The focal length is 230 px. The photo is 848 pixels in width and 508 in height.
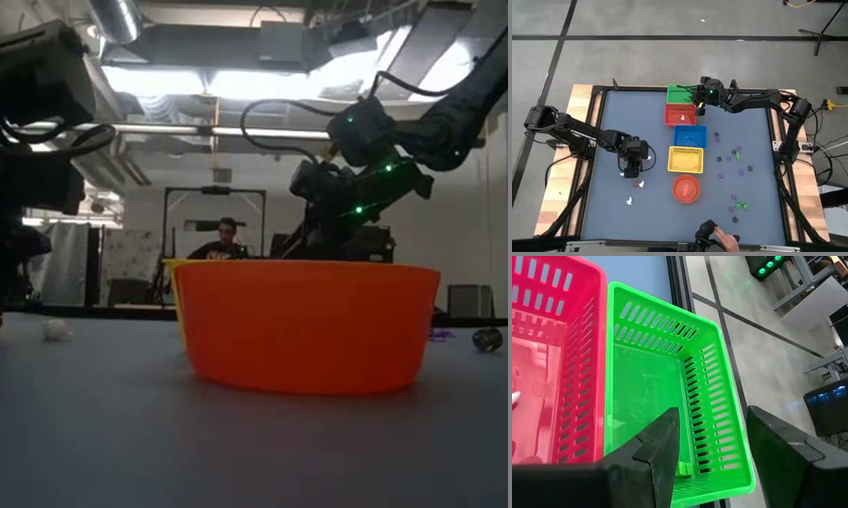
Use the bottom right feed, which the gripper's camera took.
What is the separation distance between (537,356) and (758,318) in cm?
263.5

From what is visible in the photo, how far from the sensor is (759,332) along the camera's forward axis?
2389 mm

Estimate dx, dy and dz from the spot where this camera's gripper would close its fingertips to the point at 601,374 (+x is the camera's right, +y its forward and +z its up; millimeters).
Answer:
(-59, 22, 23)

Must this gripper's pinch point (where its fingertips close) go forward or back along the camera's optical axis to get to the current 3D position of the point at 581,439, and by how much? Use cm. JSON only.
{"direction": "forward", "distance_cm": 1.9}

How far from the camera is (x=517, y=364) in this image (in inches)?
6.25

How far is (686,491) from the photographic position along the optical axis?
0.15 meters

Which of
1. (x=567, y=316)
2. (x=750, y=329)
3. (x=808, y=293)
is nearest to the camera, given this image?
(x=567, y=316)

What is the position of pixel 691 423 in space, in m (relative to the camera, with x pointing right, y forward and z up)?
(0.011, 0.221, -0.040)

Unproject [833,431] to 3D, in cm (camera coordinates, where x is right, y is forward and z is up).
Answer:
(147.7, 211.9, -47.4)

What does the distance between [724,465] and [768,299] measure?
3214 millimetres

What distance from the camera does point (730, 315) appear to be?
2165 millimetres

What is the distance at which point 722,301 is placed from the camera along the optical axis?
2.17m

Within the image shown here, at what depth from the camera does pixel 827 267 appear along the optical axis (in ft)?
7.95

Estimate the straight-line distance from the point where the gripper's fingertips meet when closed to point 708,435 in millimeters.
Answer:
102

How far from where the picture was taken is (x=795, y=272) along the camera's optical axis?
3.10 m

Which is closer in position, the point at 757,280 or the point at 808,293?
the point at 808,293

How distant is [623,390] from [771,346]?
248.6 centimetres

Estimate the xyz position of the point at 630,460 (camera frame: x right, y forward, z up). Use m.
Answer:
(-0.013, 0.061, -0.021)

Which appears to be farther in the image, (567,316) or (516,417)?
(567,316)

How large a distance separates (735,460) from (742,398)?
158.7cm

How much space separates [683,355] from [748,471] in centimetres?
13.1

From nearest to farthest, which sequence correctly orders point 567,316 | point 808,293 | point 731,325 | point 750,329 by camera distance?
point 567,316 < point 731,325 < point 750,329 < point 808,293

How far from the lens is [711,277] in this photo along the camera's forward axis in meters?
2.27

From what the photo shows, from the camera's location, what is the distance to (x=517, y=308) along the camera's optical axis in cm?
17.1

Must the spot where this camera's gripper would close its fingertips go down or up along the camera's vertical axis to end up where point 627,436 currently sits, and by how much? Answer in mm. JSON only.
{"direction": "down", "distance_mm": 25}

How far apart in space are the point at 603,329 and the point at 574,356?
35 mm

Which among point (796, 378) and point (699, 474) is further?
point (796, 378)
